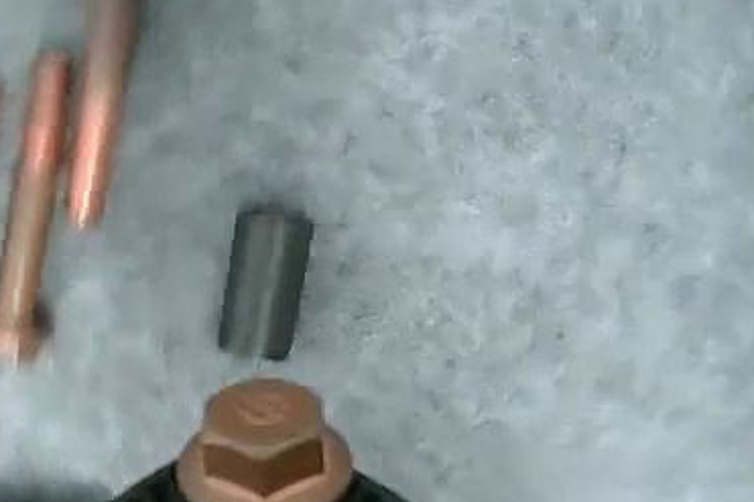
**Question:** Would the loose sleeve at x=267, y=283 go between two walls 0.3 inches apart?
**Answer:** no

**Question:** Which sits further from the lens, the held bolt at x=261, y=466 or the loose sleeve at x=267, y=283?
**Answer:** the loose sleeve

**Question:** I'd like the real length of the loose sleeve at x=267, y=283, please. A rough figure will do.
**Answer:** 4 centimeters

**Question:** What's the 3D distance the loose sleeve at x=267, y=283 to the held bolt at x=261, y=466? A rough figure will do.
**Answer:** 11 centimeters

